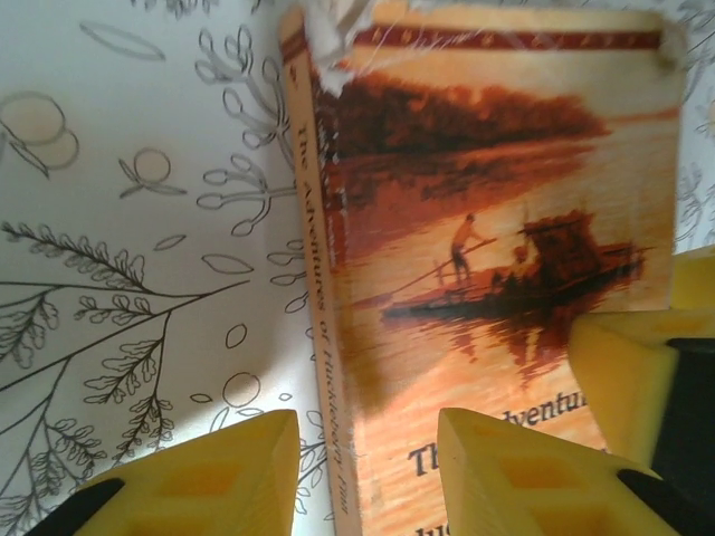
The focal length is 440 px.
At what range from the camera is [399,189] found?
9.4cm

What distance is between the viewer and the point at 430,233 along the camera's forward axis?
100 mm

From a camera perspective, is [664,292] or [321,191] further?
[664,292]

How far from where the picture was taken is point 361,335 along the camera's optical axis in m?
0.10

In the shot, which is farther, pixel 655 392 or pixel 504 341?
pixel 504 341

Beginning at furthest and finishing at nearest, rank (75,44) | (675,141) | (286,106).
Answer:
1. (675,141)
2. (286,106)
3. (75,44)

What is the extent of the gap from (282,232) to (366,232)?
2.3 cm

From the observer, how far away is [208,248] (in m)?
0.10

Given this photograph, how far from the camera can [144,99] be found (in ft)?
0.28

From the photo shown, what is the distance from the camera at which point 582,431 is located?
140 millimetres

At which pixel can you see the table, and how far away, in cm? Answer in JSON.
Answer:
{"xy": [112, 223], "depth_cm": 8.6}

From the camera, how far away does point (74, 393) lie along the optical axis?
88 millimetres

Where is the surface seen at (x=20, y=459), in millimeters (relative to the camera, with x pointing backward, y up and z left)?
(-86, -38, 68)

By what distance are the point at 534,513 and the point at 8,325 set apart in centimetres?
9.5

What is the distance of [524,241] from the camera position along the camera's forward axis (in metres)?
0.11

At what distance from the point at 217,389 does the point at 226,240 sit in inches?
1.39

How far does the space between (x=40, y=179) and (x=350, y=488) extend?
96mm

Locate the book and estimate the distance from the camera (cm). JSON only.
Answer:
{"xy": [503, 223], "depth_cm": 10.8}

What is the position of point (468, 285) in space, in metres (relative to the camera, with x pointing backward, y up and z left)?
(-0.107, -0.004, -0.026)
